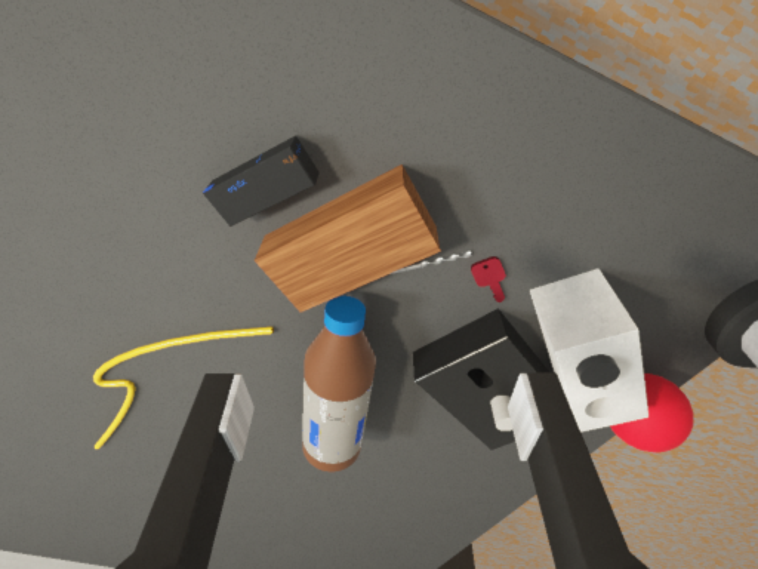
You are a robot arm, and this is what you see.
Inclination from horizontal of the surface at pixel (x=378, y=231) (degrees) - 0 degrees
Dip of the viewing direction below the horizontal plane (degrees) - 52 degrees
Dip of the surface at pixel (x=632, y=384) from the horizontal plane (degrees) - 0 degrees
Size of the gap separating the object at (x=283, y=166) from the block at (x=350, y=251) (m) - 0.021m
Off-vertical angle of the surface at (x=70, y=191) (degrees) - 90 degrees
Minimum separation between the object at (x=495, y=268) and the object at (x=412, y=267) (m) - 0.009m
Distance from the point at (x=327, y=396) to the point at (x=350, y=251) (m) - 0.123m
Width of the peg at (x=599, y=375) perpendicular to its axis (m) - 0.026m
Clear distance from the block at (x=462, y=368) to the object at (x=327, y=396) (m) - 0.034m
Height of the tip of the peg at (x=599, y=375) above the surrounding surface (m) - 0.008m
